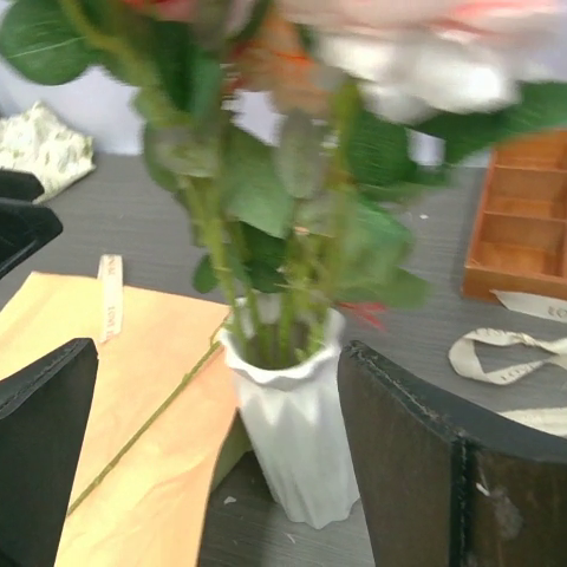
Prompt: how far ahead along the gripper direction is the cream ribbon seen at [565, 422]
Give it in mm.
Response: 112 millimetres.

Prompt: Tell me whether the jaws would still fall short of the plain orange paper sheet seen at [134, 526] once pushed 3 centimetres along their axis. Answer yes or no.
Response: Yes.

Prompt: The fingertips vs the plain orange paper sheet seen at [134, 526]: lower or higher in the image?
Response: Higher.

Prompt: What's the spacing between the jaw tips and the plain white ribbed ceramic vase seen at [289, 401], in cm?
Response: 15.1 centimetres.

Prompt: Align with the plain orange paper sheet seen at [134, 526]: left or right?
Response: Left.

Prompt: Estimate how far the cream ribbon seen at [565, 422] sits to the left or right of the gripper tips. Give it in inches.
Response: Right by 11.9 inches.

